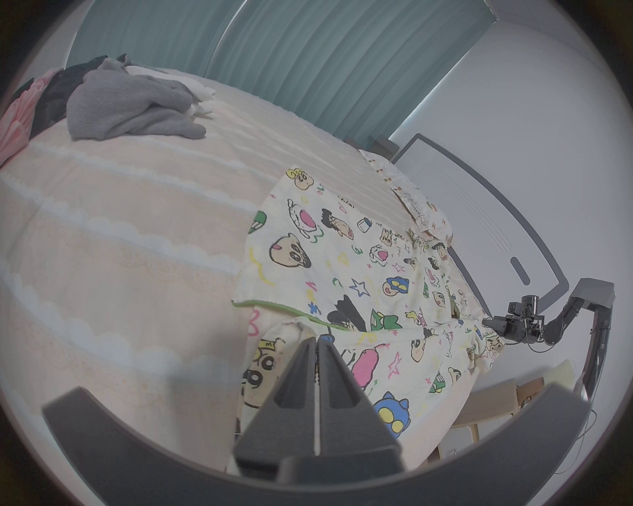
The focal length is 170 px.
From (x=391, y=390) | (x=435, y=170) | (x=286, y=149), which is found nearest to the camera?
(x=391, y=390)

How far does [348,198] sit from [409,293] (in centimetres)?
23.2

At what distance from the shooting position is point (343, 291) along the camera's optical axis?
16.6cm

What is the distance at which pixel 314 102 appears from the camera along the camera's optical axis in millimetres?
1068

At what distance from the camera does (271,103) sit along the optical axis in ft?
2.649

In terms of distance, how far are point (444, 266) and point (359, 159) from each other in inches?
30.24

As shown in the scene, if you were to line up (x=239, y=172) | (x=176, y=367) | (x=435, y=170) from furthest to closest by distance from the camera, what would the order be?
(x=435, y=170) → (x=239, y=172) → (x=176, y=367)

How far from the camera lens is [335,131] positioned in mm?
1347

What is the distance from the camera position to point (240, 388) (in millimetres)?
79

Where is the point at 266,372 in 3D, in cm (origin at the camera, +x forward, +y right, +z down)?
(8.9, -3.0, 7.2)

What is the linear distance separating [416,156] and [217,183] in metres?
1.480

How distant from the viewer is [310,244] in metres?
0.184

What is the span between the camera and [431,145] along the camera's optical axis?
1.027 m

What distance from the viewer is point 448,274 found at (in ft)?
1.310

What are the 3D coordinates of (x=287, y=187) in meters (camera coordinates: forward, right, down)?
(0.234, -0.039, -0.095)

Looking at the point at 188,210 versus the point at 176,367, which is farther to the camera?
the point at 188,210

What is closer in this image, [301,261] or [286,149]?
[301,261]

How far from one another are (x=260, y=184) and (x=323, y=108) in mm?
1424

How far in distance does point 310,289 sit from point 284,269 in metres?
0.025

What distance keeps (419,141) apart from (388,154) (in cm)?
30.1

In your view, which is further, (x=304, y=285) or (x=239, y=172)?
(x=239, y=172)

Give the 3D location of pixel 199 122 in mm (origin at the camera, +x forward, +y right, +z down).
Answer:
(236, -221, -250)

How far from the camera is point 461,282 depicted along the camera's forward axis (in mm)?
601
